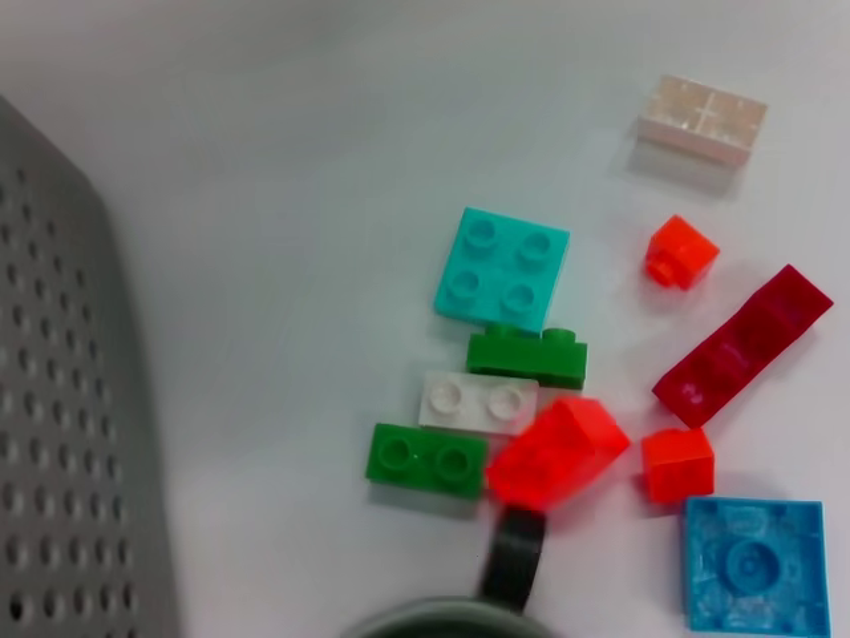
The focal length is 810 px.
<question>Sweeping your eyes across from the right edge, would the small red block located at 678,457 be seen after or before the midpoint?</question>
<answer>before</answer>
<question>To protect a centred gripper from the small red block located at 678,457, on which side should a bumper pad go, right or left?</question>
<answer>right</answer>
